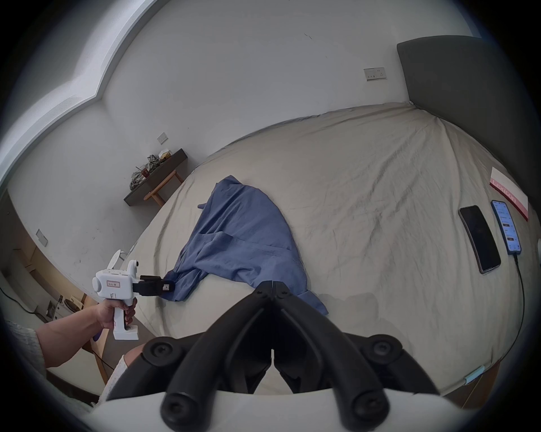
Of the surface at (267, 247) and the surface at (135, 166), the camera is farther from the surface at (135, 166).
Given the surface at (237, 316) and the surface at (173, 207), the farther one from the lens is the surface at (173, 207).
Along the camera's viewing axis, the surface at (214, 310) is 30.1 centimetres out.
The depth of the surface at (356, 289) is 22.4 centimetres.
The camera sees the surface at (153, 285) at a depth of 34.9 centimetres.
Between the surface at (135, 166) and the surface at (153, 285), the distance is 229.7 centimetres.
